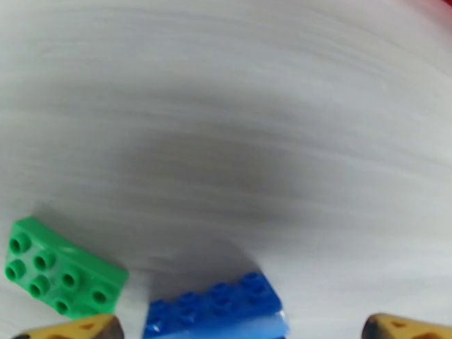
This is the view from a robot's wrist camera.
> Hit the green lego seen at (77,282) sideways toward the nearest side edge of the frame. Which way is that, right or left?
left
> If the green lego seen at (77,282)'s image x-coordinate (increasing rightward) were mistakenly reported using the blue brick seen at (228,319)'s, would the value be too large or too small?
too large
